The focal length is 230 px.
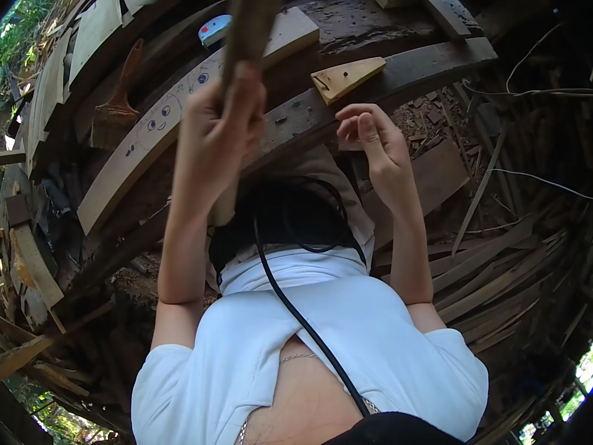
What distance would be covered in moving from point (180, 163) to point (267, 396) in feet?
0.618

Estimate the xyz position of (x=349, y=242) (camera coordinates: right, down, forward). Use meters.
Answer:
(0.090, 0.033, 0.377)

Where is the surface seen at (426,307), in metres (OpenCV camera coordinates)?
(0.198, 0.127, 0.284)

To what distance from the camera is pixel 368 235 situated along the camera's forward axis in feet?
1.360

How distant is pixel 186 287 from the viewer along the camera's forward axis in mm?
237

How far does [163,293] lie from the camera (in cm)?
24.6

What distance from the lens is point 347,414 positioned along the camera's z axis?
0.398 ft

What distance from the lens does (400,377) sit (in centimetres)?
14.0

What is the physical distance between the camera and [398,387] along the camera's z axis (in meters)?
0.134

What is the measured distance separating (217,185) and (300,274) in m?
0.196

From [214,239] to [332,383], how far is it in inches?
11.69

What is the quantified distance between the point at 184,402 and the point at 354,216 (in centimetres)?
37.7

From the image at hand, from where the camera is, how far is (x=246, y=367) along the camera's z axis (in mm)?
152

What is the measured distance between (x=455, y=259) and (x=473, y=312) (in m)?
0.497

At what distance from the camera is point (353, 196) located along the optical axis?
16.52 inches

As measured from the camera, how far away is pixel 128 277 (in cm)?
105.3

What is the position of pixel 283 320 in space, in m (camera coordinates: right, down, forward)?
(-0.010, 0.085, 0.184)
